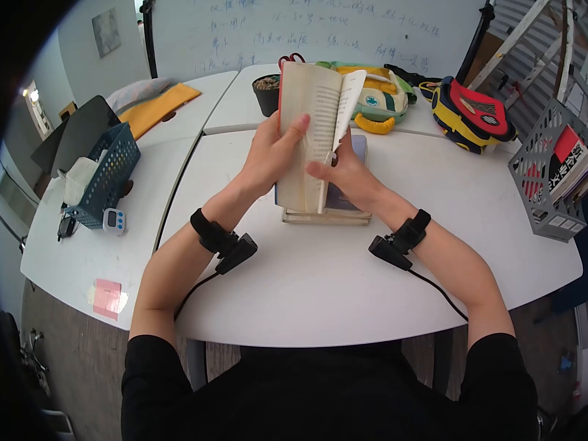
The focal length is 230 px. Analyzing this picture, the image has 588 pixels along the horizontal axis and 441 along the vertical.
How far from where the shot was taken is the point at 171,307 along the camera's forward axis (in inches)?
11.02

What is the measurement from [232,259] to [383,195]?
234 mm

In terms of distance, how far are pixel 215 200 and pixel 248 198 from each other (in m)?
0.043

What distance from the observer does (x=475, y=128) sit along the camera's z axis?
0.414 m

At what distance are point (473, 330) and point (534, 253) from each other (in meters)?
0.352

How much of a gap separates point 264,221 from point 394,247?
22.6cm

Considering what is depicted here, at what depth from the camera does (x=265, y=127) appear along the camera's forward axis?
0.274 m

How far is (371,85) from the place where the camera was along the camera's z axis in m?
0.565

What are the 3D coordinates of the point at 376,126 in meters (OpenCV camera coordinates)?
(0.200, -0.240, 0.506)

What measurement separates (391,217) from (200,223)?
0.257 m

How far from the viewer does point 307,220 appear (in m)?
0.385

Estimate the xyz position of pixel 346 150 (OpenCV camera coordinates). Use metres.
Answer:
(0.074, -0.101, 0.308)

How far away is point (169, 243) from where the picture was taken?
272mm

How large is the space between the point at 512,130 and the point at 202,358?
3.156 feet

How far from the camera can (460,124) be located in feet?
1.437

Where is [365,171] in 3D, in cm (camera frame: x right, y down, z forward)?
(9.5, -6.7, 29.2)

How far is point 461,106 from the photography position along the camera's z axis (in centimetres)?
42.3

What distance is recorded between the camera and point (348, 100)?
0.260 metres
